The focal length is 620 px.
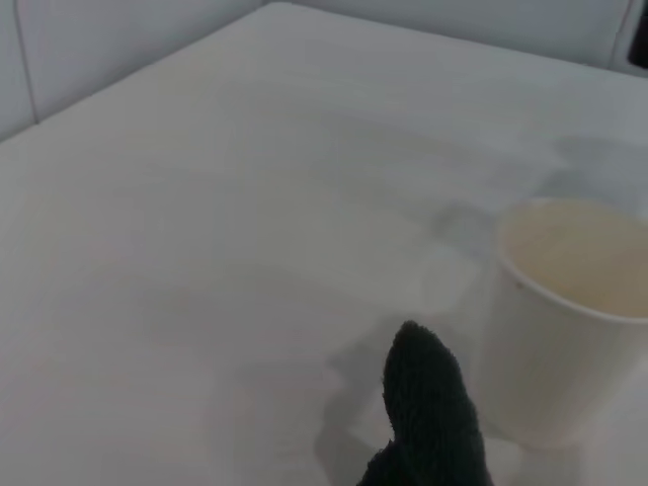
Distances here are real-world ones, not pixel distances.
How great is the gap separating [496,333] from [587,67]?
1.700ft

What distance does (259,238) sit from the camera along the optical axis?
35.0 centimetres

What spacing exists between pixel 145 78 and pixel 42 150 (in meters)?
0.140

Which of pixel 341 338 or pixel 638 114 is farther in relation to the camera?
pixel 638 114

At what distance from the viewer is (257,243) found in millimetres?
345

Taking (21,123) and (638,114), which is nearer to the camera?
(21,123)

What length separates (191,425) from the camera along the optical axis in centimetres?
24.4

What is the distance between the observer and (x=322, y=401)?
0.855 ft

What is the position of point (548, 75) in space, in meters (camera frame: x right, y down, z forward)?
(0.229, -0.169, 0.617)

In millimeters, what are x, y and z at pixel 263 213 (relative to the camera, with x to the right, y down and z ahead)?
(-32, -20, 370)

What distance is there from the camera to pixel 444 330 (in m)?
0.304

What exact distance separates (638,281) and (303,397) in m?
0.139

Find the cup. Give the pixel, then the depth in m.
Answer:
(566, 325), 0.203 m

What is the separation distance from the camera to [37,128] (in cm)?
42.4

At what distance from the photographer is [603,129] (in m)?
0.524

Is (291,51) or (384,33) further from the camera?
(384,33)

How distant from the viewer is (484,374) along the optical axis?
0.250 m

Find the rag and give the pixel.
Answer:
(431,420)

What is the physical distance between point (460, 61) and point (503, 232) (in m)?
0.443
